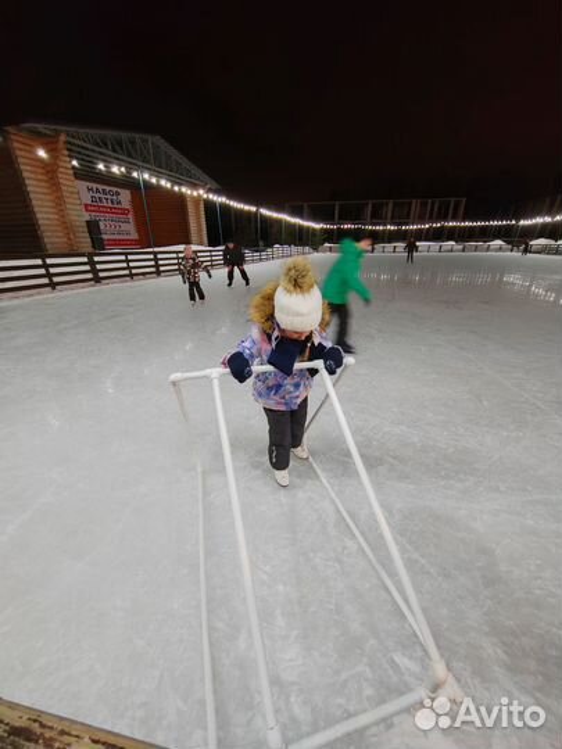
The span of the child in floral snowsuit at (281, 350) from edge to edge is 0.5 metres.
End to end, the child in floral snowsuit at (281, 350) spans about 1.0 metres.
Checking the dark trousers at (285, 433) against the white knit hat, the farther from the camera turns out to be the dark trousers.
The real-world width of the white knit hat is close to 0.2 metres.
The real-world length of the white knit hat comes to approximately 0.3 metres.
The distance between the camera and the child in floral snowsuit at (281, 350) comes out to 1.6 metres.
